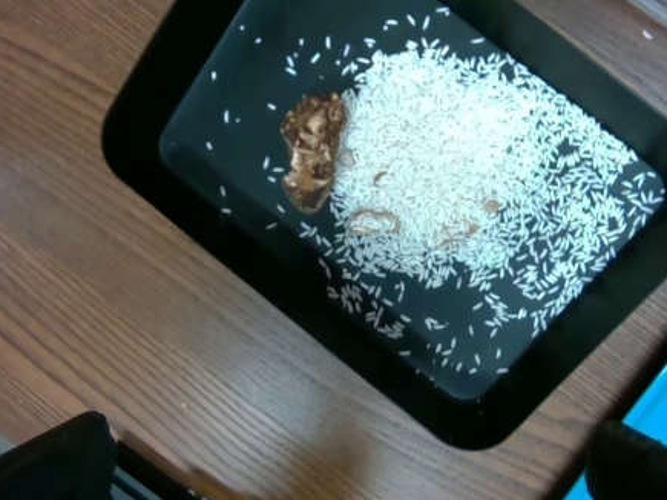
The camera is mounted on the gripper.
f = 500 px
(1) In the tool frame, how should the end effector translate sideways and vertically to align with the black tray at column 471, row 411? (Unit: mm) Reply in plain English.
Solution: Shift 69 millimetres right and 130 millimetres down.
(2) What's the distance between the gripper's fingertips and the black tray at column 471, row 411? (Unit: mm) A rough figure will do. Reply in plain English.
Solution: 210 millimetres away.
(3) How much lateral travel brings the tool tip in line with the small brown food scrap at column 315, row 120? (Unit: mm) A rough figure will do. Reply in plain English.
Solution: Should be 19 millimetres left.
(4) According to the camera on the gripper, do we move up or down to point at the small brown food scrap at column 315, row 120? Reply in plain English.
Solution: Shift up.
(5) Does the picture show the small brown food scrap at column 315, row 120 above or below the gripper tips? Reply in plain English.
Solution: The small brown food scrap at column 315, row 120 appears above the gripper tips in the picture.
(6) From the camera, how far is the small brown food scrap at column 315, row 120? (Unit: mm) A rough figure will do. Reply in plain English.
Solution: Looks like 254 millimetres.
